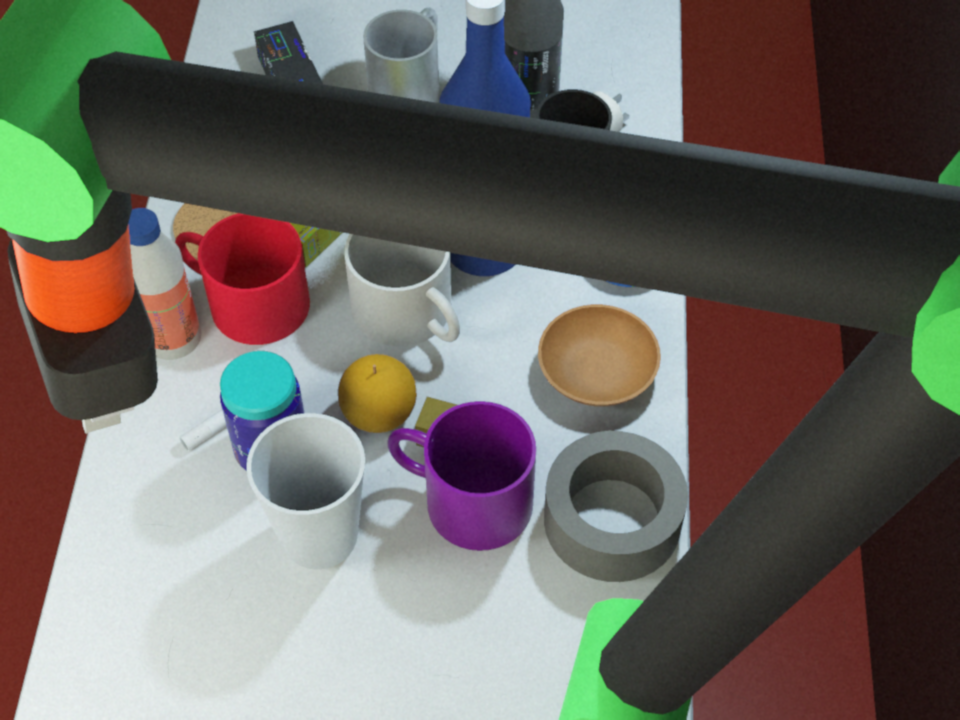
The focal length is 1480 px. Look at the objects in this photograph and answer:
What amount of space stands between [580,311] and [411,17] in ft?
1.18

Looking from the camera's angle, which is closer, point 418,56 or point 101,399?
point 101,399

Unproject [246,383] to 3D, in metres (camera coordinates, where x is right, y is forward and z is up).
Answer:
(-0.185, 1.169, -0.019)

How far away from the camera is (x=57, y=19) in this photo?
24.33 inches

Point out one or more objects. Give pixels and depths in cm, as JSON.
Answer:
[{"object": "mug", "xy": [401, 43], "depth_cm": 147.5}]

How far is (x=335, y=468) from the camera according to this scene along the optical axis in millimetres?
1180

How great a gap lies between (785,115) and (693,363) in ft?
1.72

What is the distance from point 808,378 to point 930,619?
0.57 m

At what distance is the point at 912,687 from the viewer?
1.64m

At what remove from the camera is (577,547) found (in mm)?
1156

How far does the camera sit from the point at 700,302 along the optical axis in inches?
85.47

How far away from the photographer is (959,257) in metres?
0.52

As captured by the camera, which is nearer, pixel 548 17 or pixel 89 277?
pixel 89 277

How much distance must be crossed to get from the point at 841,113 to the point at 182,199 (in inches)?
69.26

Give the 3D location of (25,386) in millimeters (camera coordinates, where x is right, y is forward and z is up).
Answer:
(-642, 2087, -37)

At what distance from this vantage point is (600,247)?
0.56m

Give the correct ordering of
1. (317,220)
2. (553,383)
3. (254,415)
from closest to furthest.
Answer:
(317,220) → (254,415) → (553,383)

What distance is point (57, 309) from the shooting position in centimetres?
71.9
